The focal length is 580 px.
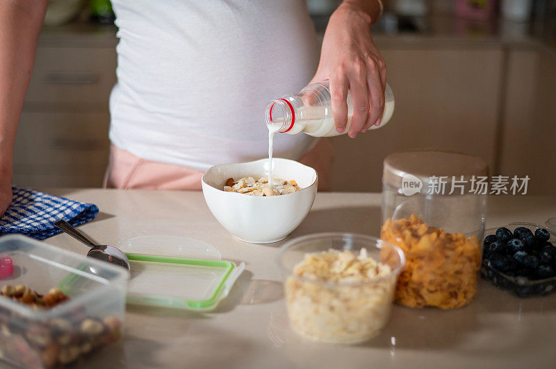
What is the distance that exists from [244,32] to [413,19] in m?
1.54

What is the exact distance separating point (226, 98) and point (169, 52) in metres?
0.13

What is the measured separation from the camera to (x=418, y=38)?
6.86 feet

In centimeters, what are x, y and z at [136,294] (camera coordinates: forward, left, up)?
(68, 17, -13)

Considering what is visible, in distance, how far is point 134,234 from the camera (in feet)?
2.89

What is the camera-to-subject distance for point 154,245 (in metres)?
0.83

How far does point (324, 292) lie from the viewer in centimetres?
59

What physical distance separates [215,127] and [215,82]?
85 millimetres

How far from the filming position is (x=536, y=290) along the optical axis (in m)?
0.70

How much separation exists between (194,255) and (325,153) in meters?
0.52

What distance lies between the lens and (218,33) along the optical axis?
1.04 m

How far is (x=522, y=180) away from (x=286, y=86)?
2.61 ft

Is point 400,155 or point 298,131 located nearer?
point 400,155

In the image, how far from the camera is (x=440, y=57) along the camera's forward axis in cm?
211

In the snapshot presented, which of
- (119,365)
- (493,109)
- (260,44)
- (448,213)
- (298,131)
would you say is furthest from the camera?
(493,109)

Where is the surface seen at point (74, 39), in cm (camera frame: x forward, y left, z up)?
(207, 73, 52)

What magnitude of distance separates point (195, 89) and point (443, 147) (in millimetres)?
1364

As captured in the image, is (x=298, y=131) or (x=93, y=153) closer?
(x=298, y=131)

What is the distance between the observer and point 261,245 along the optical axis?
2.77ft

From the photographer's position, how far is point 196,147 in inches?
43.5

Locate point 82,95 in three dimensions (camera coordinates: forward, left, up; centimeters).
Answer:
(216, 73, 33)

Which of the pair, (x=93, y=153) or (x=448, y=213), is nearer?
(x=448, y=213)

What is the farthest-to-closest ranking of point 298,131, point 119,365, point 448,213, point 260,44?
point 260,44 → point 298,131 → point 448,213 → point 119,365
